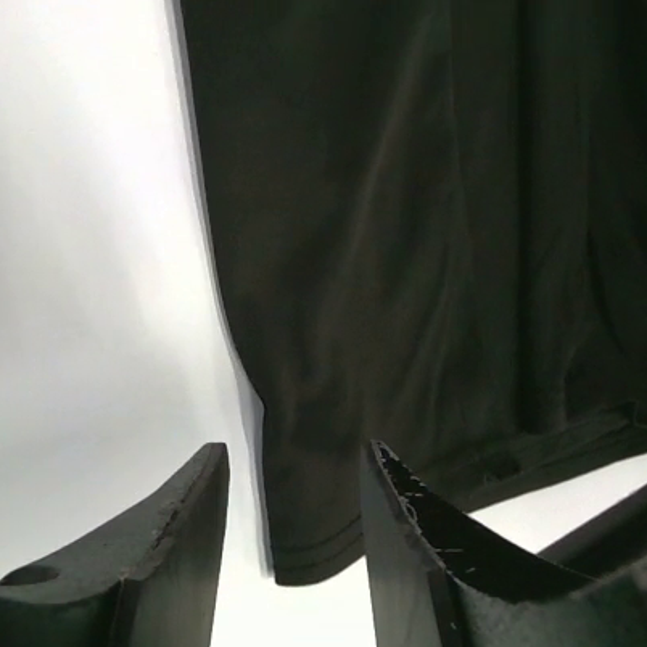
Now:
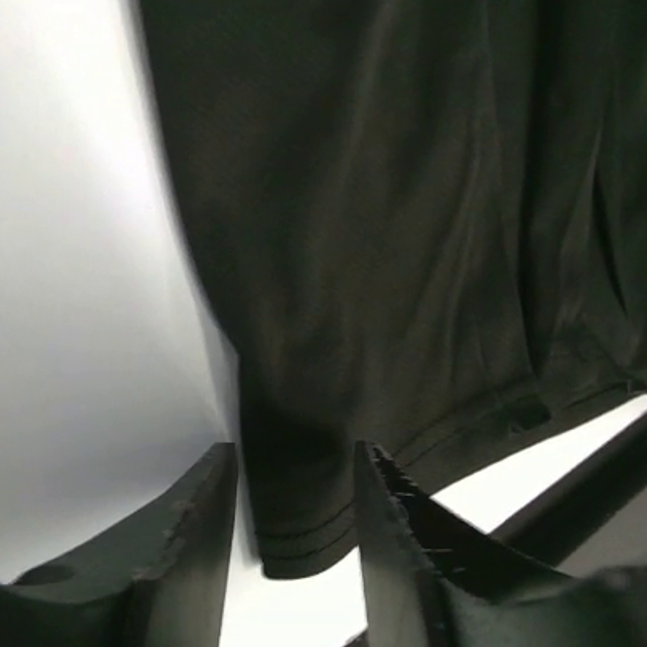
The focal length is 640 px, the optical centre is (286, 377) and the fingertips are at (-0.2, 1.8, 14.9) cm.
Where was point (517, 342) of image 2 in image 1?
[492, 407]
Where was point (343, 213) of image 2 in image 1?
[344, 307]
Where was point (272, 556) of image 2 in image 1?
[283, 566]
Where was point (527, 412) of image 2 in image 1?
[500, 466]
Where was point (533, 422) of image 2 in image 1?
[506, 473]
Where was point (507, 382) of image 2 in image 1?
[484, 439]
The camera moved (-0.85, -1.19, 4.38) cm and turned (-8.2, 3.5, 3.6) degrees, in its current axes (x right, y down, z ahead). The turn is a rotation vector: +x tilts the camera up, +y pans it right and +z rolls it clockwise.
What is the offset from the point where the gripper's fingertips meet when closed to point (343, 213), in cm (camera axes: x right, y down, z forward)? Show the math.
Match in image 1: (344, 307)
Lens distortion: small
Without the rotation = (344, 307) rotated by (8.2, -3.5, -3.6) degrees = (298, 210)
Parallax in x = 298 − 343 = -45 px
Pixels from centre = 298 − 286 = 12 px
Depth = (focal length × move right − pixels from centre × move ahead) / parallax = (640 × (-0.85) − 12 × 4.38) / (-45) = (-544 − 52.56) / (-45) = -596.56 / (-45) = 13.3 cm
Right of the camera = (x − centre x) × depth / focal length = (343 − 286) × 13.3 / 640 = 1.2 cm
Down from the camera = (y − centre y) × depth / focal length = (213 − 377) × 13.3 / 640 = -3.4 cm
From the fingertips = (right, down, depth) − fingertips = (1.2, -3.4, 13.3) − (-0.2, 1.8, 14.9) = (1.4, -5.2, -1.6) cm
If I closed now, would that point be between the fingertips? no
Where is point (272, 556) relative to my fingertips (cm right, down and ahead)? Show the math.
Match in image 1: (283, 566)
Lens distortion: small
Without the rotation = (283, 566) rotated by (8.2, -3.5, -3.6) degrees = (253, 471)
Parallax in y = 471 − 556 = -85 px
Pixels from centre = 471 − 377 = 94 px
Depth = (focal length × move down − pixels from centre × move ahead) / parallax = (640 × (-1.19) − 94 × 4.38) / (-85) = (-761.6 − 411.72) / (-85) = -1173.32 / (-85) = 13.8 cm
Right of the camera = (x − centre x) × depth / focal length = (272 − 286) × 13.8 / 640 = -0.3 cm
Down from the camera = (y − centre y) × depth / focal length = (556 − 377) × 13.8 / 640 = 3.9 cm
From the fingertips = (right, down, depth) − fingertips = (-0.3, 3.9, 13.8) − (-0.2, 1.8, 14.9) = (-0.1, 2.1, -1.1) cm
If I closed now, would that point be between the fingertips? yes
